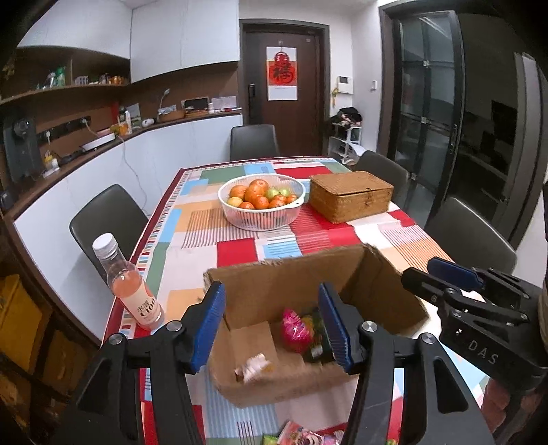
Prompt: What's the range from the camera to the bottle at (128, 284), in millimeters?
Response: roughly 267 mm

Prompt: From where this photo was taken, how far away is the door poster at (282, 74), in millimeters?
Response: roughly 1850 mm

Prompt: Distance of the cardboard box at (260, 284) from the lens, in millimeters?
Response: roughly 276 mm

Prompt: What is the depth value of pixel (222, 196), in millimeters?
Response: roughly 624 mm

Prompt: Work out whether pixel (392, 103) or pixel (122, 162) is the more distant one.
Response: pixel (392, 103)

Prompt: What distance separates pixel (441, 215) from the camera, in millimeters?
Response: roughly 564 mm

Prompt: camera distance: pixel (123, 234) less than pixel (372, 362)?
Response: nope

